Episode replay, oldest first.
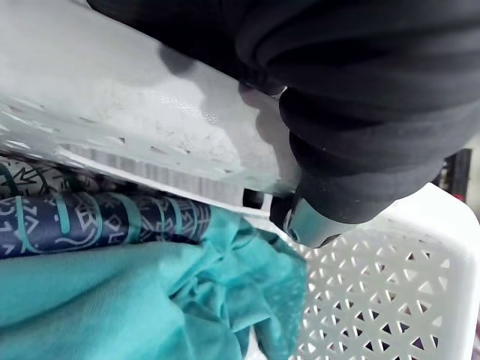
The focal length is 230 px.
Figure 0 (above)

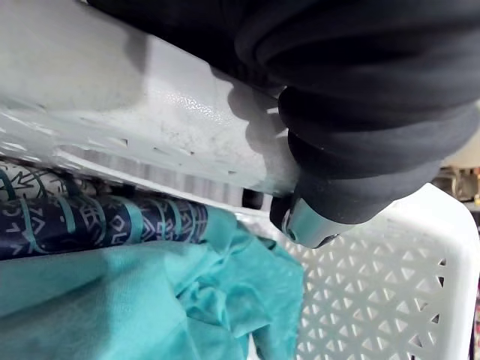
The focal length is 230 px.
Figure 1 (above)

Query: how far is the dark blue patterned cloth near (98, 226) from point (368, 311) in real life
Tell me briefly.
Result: 18.6 cm or so.
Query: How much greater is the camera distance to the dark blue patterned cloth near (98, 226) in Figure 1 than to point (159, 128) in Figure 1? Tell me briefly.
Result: I'd say 4.0 cm.
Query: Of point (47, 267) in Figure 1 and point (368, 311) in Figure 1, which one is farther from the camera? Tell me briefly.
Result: Point (368, 311) in Figure 1 lies farther out.
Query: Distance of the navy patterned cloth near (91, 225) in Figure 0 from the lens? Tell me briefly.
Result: It's 9.2 cm away.
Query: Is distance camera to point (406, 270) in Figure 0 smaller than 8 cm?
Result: No
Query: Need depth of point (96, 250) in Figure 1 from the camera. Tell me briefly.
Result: Looks like 9.3 cm.
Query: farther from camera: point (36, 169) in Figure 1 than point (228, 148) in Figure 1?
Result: Yes
